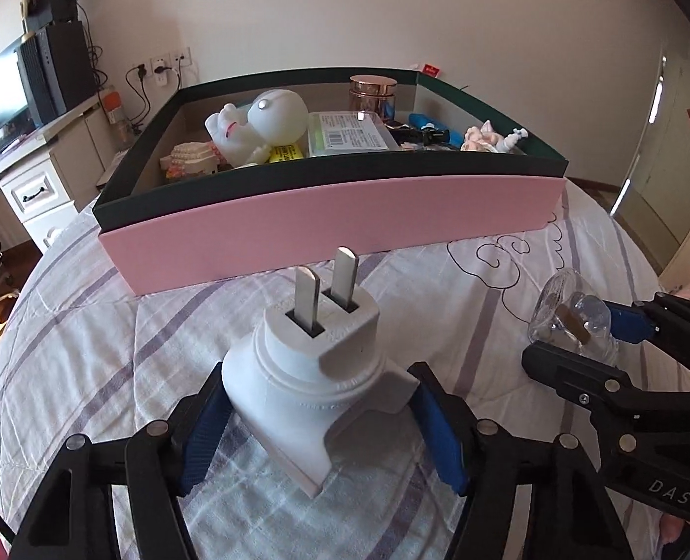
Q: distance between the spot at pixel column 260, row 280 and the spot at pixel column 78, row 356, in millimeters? 109 mm
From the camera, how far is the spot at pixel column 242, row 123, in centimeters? 18.0 cm
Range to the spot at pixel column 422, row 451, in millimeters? 99 mm
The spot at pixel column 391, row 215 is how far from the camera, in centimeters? 15.0 cm
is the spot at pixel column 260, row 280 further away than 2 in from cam yes
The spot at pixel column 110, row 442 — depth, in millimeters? 59 mm
